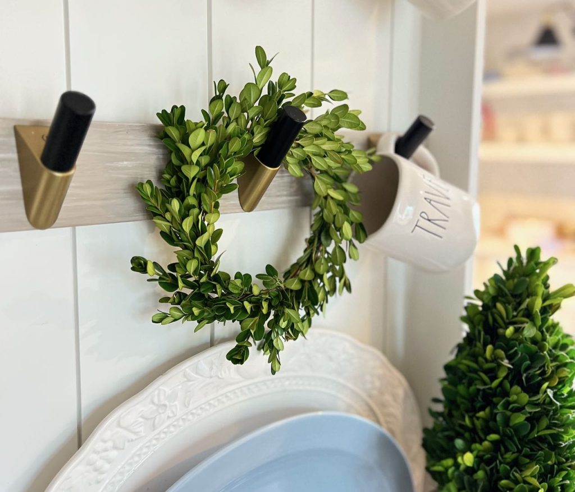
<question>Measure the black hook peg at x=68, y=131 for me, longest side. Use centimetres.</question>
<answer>~5.4 cm.</answer>
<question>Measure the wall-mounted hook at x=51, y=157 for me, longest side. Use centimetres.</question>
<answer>~9.5 cm.</answer>
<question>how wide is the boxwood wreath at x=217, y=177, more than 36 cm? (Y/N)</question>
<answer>N.</answer>
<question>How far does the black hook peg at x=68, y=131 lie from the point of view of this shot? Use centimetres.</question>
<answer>~56.0 cm.</answer>
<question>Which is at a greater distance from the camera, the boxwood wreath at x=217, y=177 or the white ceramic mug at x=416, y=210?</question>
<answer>The white ceramic mug.</answer>
